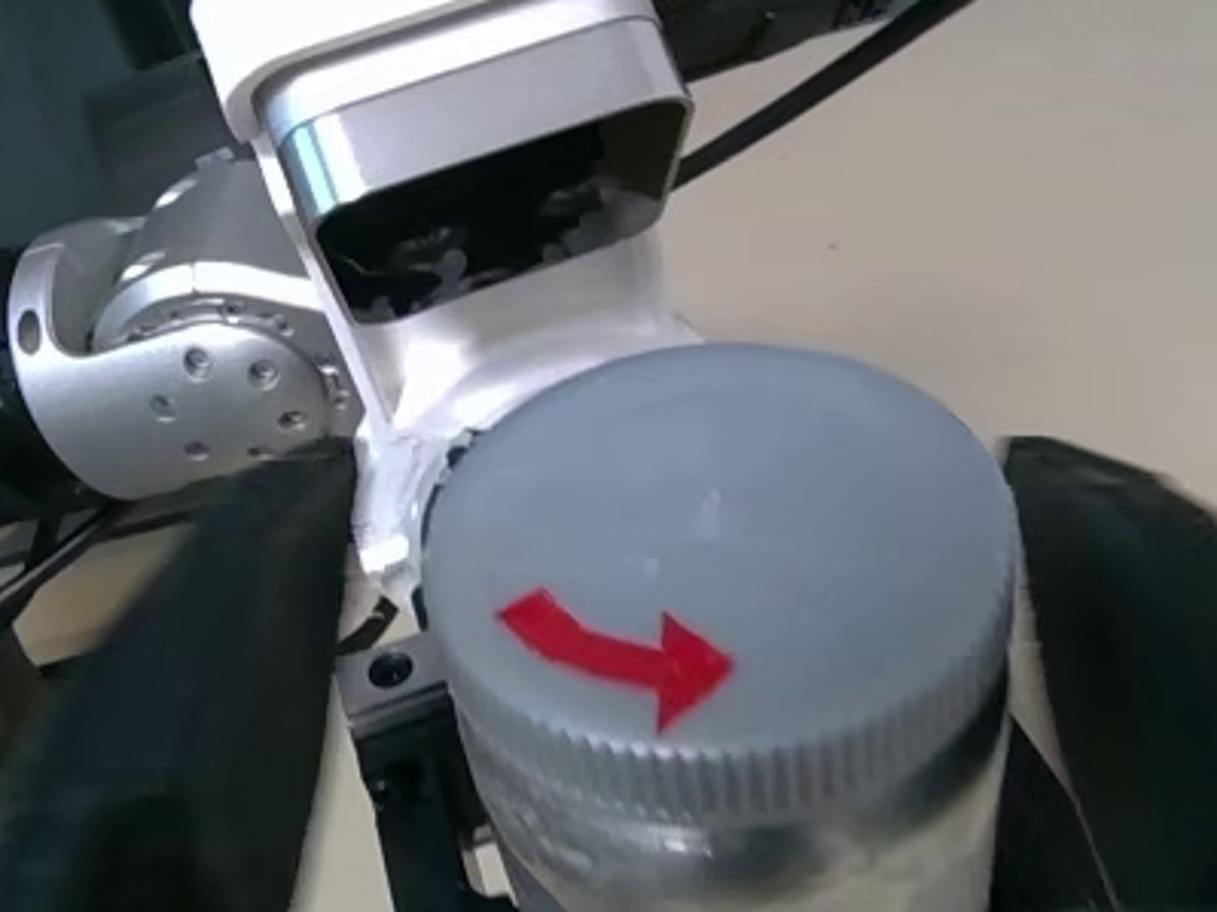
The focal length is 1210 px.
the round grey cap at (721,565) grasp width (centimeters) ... 5.1
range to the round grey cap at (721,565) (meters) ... 0.105
